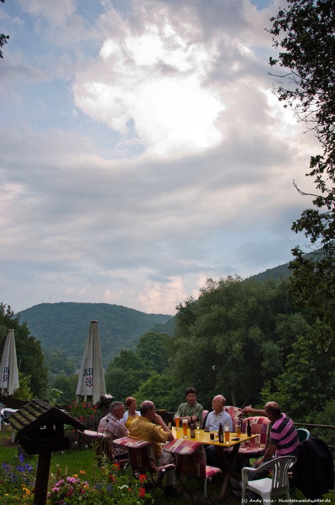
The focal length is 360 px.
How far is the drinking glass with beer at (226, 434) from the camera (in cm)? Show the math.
Edge pixels: (226, 423), (226, 443)
Physical size ≈ 27.5 cm
Size in the image = 443 - 423 = 20 px
Distance from the camera = focal length · physical size / size in the image = 360 · 27.5 / 20 = 495.0 cm
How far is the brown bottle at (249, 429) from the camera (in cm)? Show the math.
Edge pixels: (248, 419), (249, 436)
Physical size ≈ 24.6 cm
Size in the image = √((249 - 248)² + (436 - 419)²) = 17 px
Distance from the camera = focal length · physical size / size in the image = 360 · 24.6 / 17 = 520.9 cm
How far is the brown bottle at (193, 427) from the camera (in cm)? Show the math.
Edge pixels: (192, 416), (192, 438)
Physical size ≈ 31.6 cm
Size in the image = 438 - 416 = 22 px
Distance from the camera = focal length · physical size / size in the image = 360 · 31.6 / 22 = 517.1 cm
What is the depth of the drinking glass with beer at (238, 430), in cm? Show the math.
Edge pixels: (238, 419), (238, 438)
Physical size ≈ 27.0 cm
Size in the image = 438 - 419 = 19 px
Distance from the camera = focal length · physical size / size in the image = 360 · 27.0 / 19 = 511.6 cm
